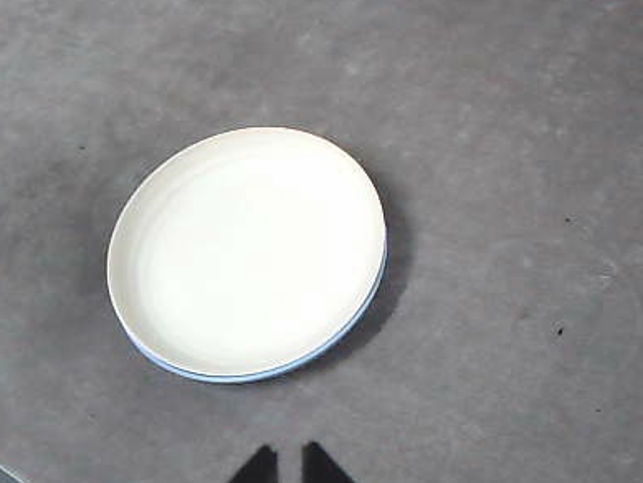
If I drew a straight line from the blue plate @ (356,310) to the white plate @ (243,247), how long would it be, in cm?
11.3 cm
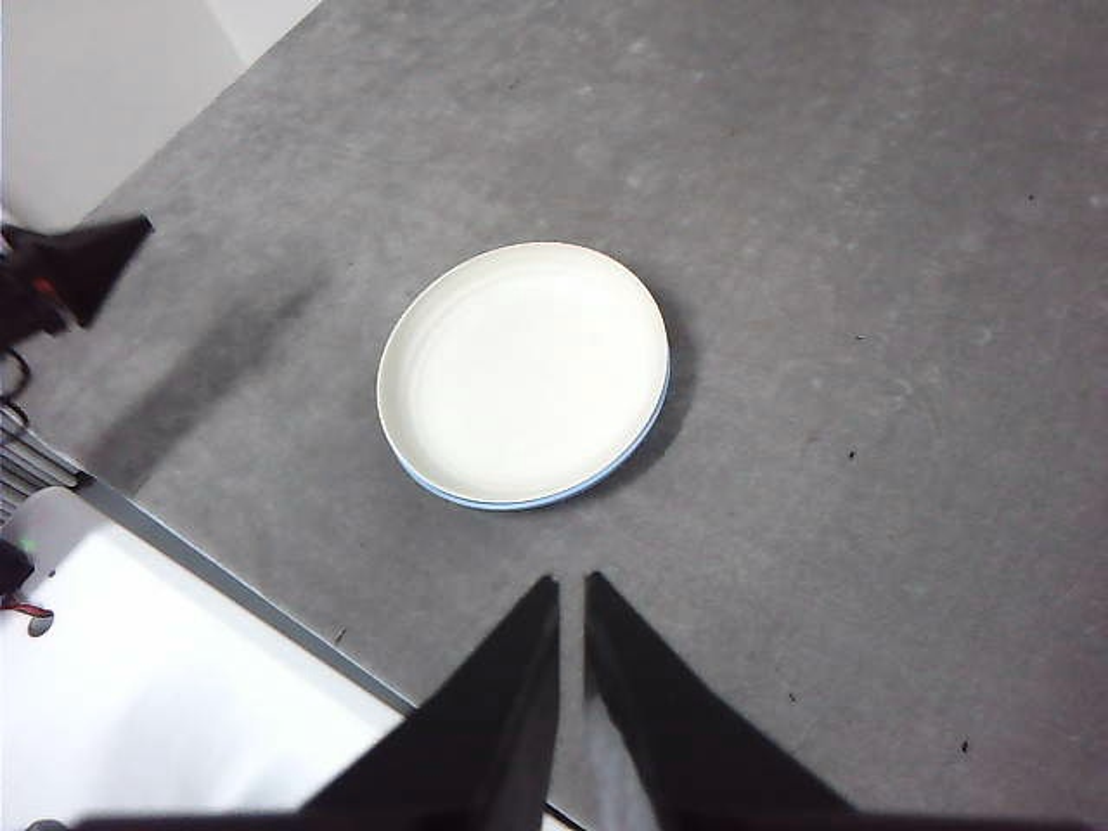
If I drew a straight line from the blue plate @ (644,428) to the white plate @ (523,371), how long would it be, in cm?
10.9 cm
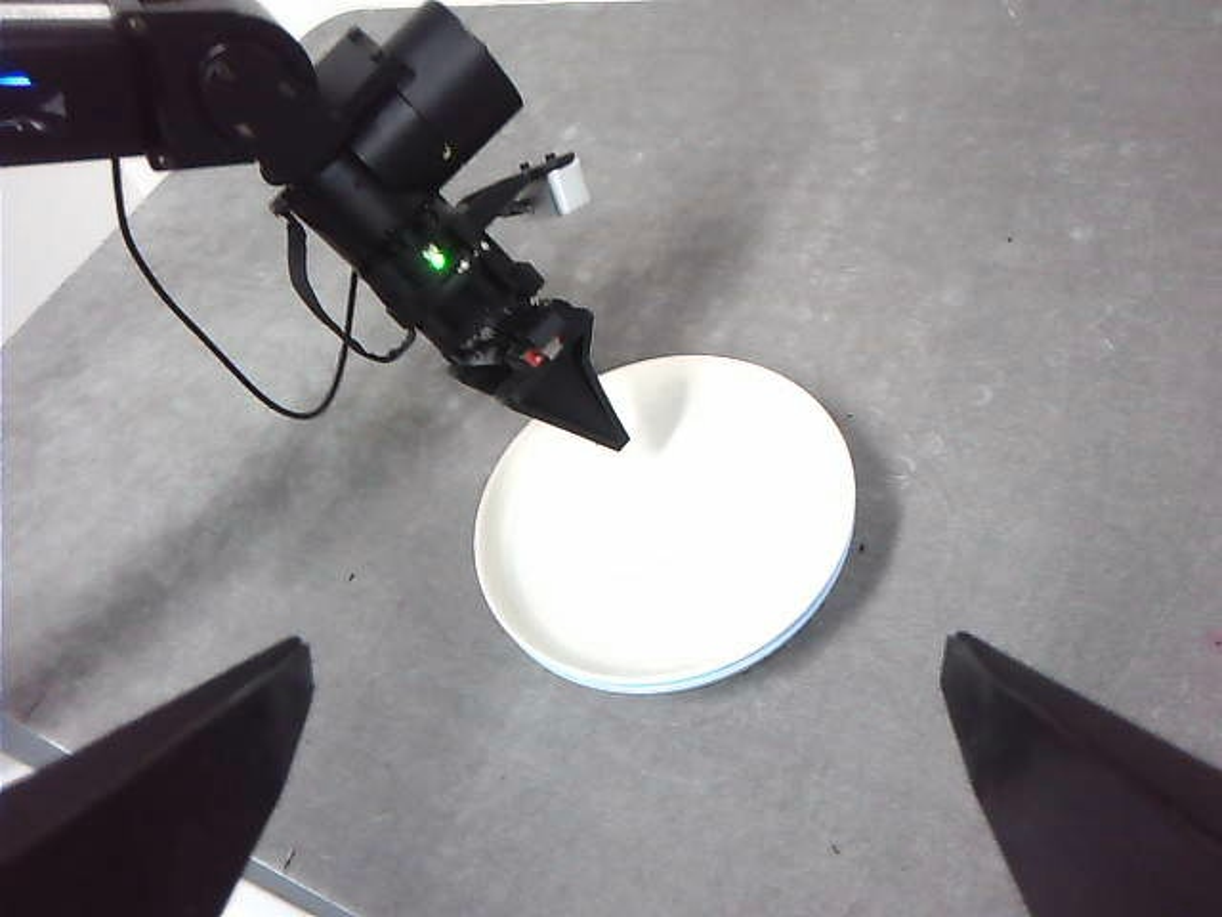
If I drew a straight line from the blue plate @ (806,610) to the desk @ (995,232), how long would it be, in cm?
30.1 cm
